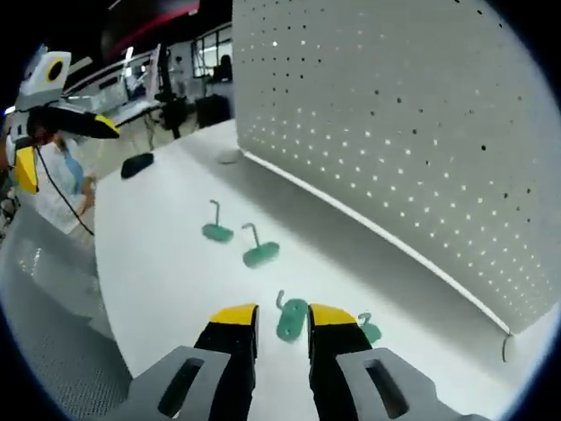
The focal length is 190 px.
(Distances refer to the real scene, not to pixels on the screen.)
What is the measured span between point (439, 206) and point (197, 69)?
6.036m

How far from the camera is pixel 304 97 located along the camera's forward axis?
22.5 cm

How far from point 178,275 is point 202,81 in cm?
536.2

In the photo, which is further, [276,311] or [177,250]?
[177,250]

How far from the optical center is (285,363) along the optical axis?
0.132m

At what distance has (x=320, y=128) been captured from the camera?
236 millimetres

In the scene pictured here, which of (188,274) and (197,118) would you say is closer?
(188,274)

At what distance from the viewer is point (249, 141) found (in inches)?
14.28

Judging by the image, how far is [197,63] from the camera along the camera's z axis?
3.778 meters

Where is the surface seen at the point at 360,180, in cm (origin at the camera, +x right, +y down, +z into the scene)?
(10.5, -3.9, 23.3)

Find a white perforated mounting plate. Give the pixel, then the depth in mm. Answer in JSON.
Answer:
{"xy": [414, 129], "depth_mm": 148}

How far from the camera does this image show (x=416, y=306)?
16.4 cm

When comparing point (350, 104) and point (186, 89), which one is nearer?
point (350, 104)

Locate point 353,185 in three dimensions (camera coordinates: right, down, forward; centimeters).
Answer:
(9.9, -3.5, 24.6)

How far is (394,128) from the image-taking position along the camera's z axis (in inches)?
6.49

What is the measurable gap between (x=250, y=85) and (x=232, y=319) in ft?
1.096

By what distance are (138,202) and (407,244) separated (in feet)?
1.484

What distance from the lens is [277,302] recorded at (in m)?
0.179
